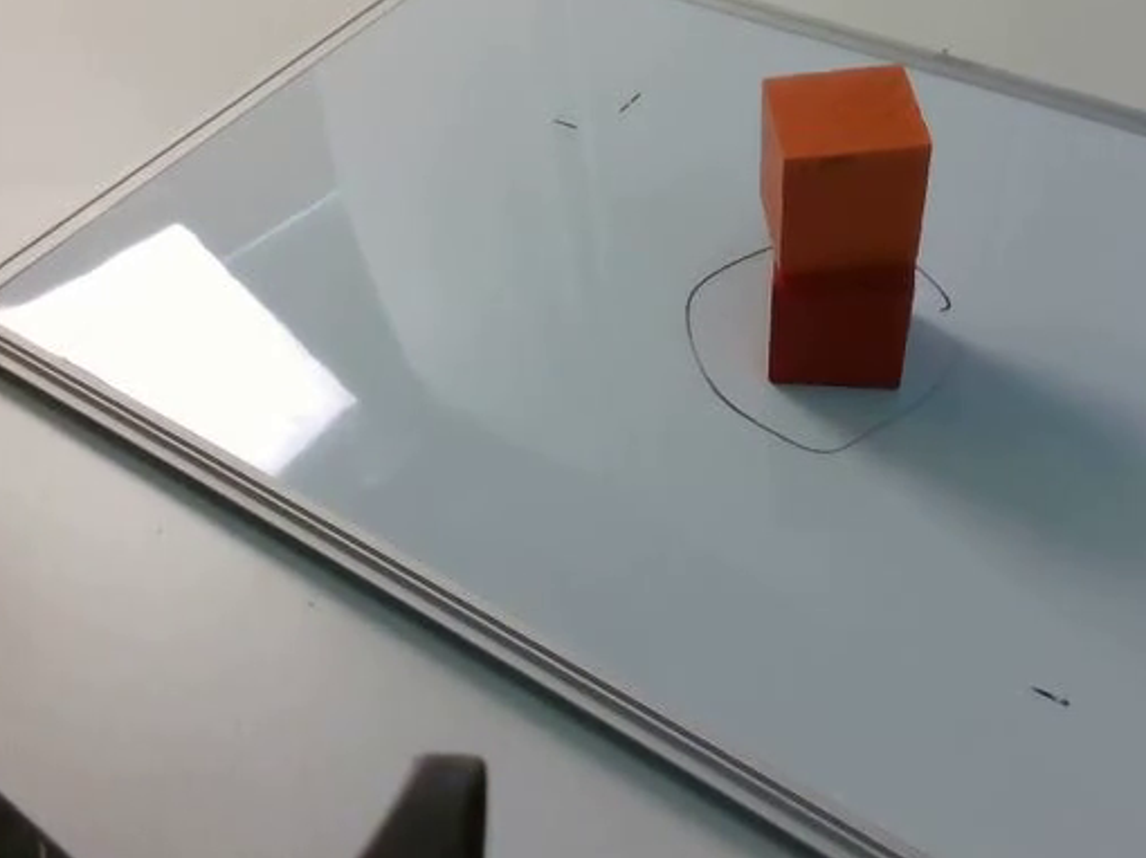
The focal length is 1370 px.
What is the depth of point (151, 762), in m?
0.45
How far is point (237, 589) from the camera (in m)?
0.49
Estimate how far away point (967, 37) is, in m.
0.69
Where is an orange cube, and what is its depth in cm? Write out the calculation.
Pixel: (848, 160)
Opposite edges: (847, 70), (847, 270)
Span in the image = 270 − 70 = 200 px
Real span ≈ 6.9 cm
Depth = focal length × real span / span in the image = 1370 × 6.9 / 200 = 47.3 cm
